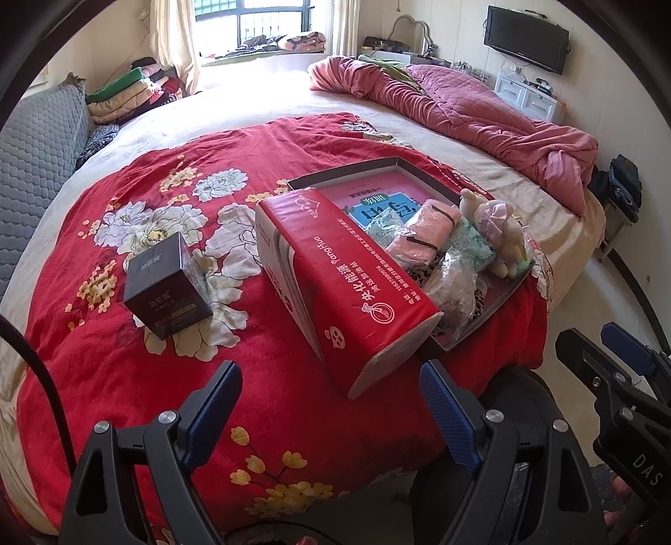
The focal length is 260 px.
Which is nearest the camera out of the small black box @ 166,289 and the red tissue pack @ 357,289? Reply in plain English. Of the small black box @ 166,289 and the red tissue pack @ 357,289, the camera is closer to the red tissue pack.
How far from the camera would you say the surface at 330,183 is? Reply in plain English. In camera coordinates, the surface at 330,183 has a depth of 0.378 m.
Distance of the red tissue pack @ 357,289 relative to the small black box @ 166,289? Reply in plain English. In the real scene, the small black box @ 166,289 and the red tissue pack @ 357,289 are separated by 0.176 m, point to point.
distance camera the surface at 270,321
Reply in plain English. The depth at the surface at 270,321 is 0.250 m.
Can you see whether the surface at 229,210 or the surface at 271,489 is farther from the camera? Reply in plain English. Of the surface at 229,210 and the surface at 271,489, the one with the larger depth is the surface at 229,210.
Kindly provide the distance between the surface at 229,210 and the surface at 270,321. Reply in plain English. From the surface at 229,210 to the surface at 270,321 it is 0.192 m.
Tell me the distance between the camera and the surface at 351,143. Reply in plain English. The depth of the surface at 351,143 is 0.469 m.
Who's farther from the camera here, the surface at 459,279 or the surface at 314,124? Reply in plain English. Of the pair the surface at 459,279 and the surface at 314,124, the one farther out is the surface at 314,124.
